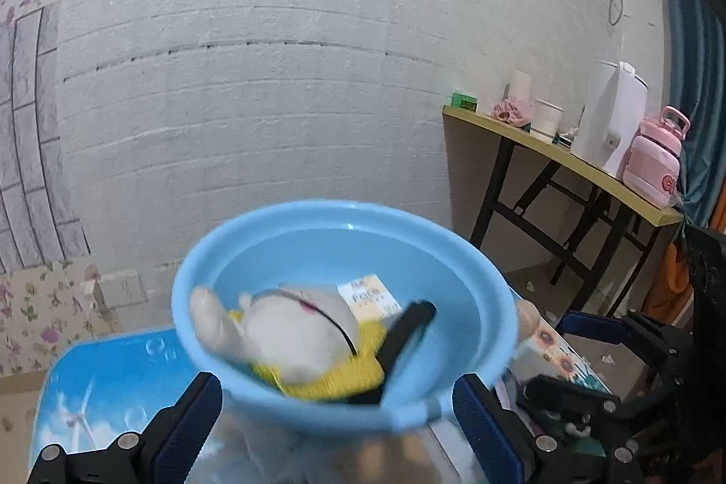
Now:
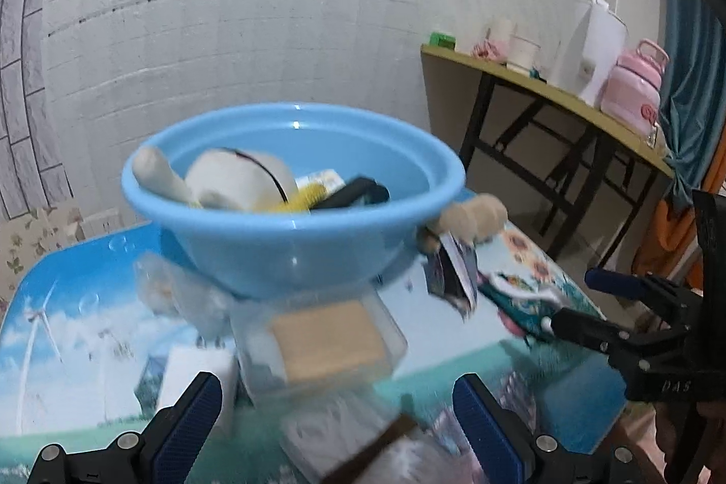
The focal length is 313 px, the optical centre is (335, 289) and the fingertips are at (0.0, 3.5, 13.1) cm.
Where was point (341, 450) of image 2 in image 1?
out of view
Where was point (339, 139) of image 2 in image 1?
[381, 242]
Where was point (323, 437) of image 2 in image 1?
out of view
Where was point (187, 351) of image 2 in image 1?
out of view
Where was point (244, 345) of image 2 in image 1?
[314, 481]
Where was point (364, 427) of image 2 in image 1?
out of view
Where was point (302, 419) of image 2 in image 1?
out of view
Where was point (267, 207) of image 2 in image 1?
[340, 375]
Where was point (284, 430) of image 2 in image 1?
out of view
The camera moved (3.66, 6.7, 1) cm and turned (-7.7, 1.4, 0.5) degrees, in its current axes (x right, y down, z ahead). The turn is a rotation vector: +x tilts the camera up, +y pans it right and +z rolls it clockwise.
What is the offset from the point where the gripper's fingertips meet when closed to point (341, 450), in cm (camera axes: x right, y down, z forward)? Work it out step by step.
Match in image 1: out of view, so can't triangulate
Depth: about 13.0 cm
Right of the camera: about 0.3 cm
Down from the camera: about 7.4 cm
From the fingertips = (right, down, depth) - fingertips = (0.3, 7.4, 13.0) - (0.0, 3.5, 13.1) = (0.3, 3.9, -0.1) cm
Between the fingers? no
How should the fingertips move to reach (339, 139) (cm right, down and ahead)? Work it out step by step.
Match in image 1: (381, 242)
Lens distortion: too large to triangulate
Depth: about 30.4 cm
Right of the camera: about 0.4 cm
Down from the camera: about -15.9 cm
From the fingertips = (right, down, depth) - fingertips = (0.4, -15.9, 30.4) - (0.0, 3.5, 13.1) = (0.4, -19.4, 17.3) cm
Between the fingers? no
